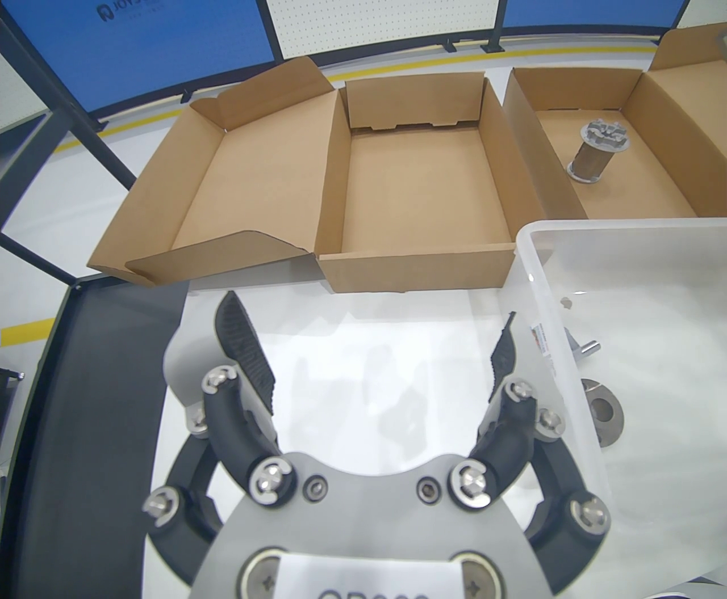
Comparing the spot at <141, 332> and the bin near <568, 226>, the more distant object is the spot at <141, 332>.
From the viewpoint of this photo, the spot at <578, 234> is 208 mm away.
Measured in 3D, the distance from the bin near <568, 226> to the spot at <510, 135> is 176 mm.
